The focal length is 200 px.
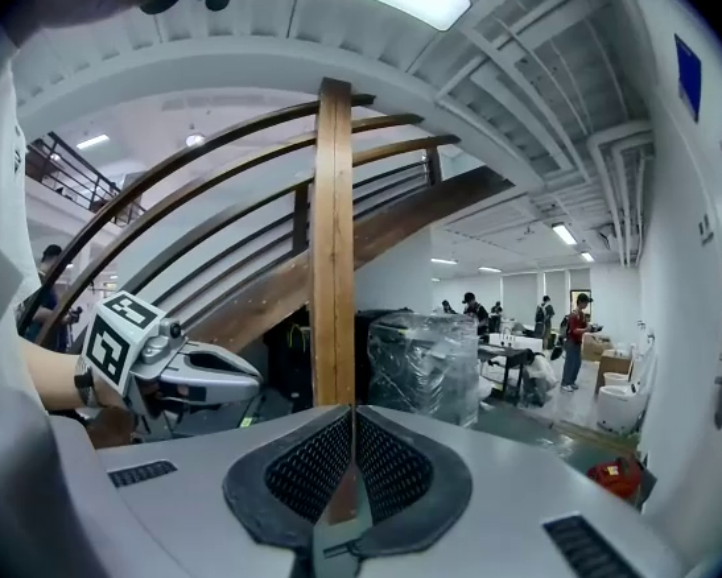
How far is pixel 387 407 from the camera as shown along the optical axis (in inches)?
47.45

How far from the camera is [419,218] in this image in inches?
43.58

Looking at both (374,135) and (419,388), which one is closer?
(419,388)

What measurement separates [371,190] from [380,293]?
1.387 m

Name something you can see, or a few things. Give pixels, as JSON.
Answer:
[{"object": "canister", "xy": [615, 475]}]

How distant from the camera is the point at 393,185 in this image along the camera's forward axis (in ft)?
8.896

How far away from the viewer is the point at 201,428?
534 millimetres

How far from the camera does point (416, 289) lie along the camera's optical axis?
2.657 meters

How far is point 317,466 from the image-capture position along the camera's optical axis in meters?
0.067

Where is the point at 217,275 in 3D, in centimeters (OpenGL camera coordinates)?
(-148.2, 16.6, -179.4)

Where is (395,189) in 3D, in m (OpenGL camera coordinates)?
(0.493, 1.435, -2.720)

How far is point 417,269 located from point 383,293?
0.666 metres

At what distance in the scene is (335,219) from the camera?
75.2 cm

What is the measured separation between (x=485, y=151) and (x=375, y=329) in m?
1.645

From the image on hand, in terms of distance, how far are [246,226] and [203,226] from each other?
1.513 meters

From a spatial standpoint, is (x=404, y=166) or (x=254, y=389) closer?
(x=254, y=389)

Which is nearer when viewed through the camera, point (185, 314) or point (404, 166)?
point (185, 314)

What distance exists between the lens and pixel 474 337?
1262mm
